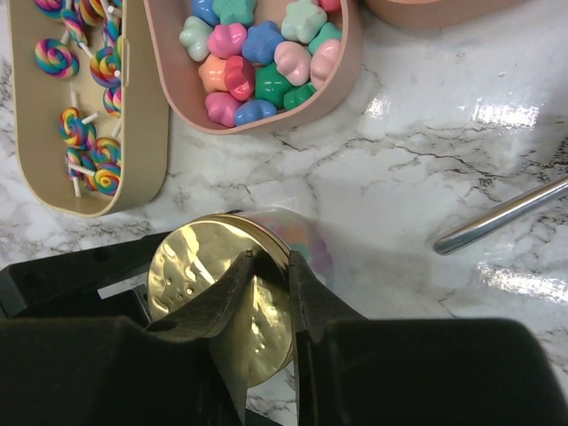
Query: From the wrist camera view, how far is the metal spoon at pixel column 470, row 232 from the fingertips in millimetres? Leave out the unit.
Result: 91
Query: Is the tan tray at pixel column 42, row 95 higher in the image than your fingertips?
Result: yes
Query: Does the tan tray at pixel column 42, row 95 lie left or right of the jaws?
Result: left
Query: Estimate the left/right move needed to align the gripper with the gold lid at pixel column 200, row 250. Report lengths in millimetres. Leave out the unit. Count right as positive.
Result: -34
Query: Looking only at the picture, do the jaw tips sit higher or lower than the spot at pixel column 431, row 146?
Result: lower
